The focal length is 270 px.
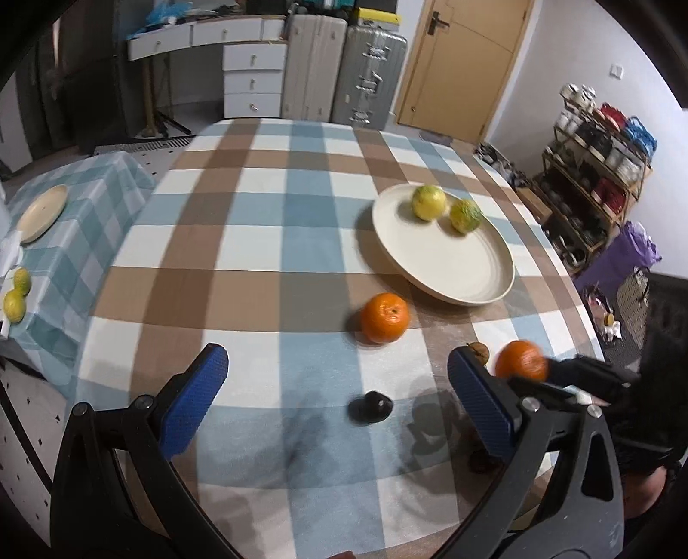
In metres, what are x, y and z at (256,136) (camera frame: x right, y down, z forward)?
(-0.164, -0.275, 0.474)

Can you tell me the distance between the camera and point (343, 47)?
116.9 cm

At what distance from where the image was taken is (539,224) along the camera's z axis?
135.4 cm

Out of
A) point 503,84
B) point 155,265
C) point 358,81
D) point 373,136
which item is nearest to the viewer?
point 155,265

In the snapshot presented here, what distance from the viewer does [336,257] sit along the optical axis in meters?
0.30

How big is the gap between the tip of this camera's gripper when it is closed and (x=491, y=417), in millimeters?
84

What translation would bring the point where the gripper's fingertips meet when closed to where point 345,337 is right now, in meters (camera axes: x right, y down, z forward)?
(0.008, 0.028, 0.113)

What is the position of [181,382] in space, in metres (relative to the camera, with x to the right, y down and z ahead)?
(-0.054, 0.039, 0.074)

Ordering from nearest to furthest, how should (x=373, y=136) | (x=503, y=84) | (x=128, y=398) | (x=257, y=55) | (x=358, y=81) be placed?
1. (x=128, y=398)
2. (x=373, y=136)
3. (x=257, y=55)
4. (x=358, y=81)
5. (x=503, y=84)

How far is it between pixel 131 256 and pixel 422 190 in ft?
1.28

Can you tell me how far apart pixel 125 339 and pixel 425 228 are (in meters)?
0.39

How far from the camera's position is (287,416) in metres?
0.19

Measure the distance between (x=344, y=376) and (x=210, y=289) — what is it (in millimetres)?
156

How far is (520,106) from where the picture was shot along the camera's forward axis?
184.4 cm

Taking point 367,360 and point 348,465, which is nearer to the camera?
point 348,465

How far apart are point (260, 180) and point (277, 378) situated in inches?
11.43

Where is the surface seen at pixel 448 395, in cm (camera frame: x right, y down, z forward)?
(10.8, 12.0, 21.9)

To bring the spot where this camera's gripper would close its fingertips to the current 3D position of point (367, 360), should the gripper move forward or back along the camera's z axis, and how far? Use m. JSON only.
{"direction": "forward", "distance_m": 0.102}

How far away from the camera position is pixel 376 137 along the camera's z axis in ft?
1.81

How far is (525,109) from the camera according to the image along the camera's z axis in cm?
177.8

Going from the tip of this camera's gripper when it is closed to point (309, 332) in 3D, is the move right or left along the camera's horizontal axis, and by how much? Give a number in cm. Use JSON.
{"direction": "left", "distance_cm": 2.5}

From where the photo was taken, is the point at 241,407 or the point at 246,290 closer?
the point at 241,407

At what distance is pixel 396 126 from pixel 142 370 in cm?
267.7

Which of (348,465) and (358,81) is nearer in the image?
(348,465)

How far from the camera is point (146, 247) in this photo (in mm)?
262

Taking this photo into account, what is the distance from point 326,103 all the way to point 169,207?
1.52m

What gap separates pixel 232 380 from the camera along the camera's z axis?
198 millimetres
